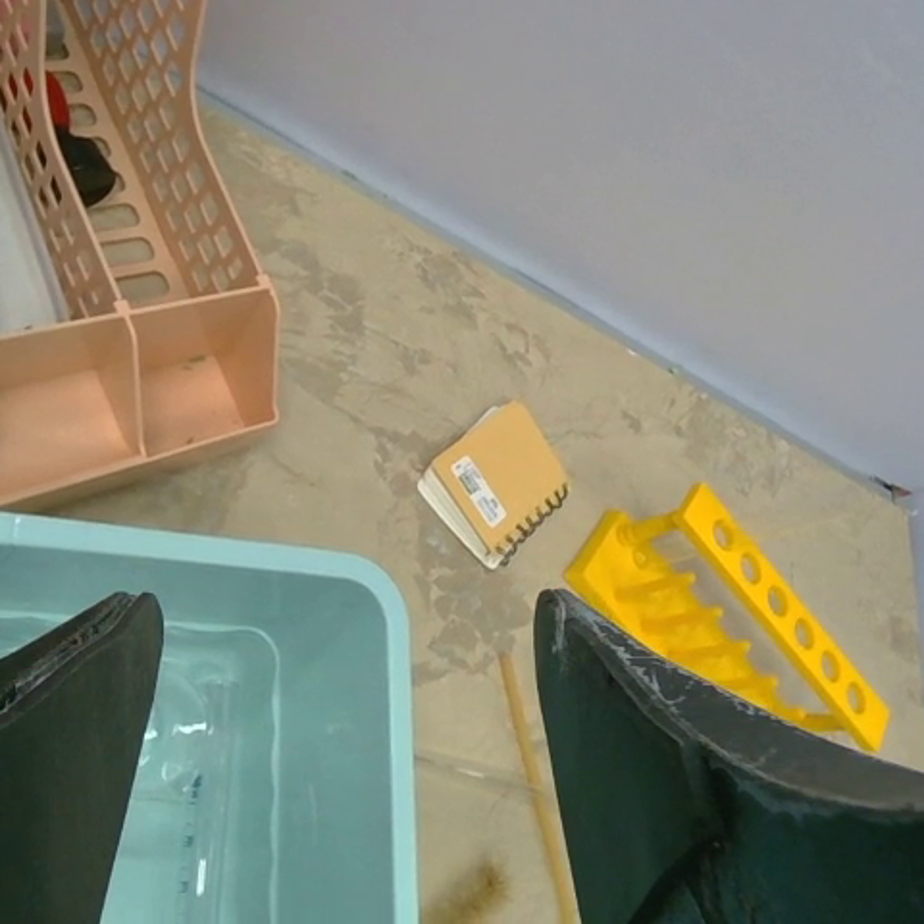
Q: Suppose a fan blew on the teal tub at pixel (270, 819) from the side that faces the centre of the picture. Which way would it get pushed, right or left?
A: left
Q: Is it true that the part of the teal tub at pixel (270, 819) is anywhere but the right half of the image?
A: yes
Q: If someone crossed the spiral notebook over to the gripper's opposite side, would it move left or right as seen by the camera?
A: left
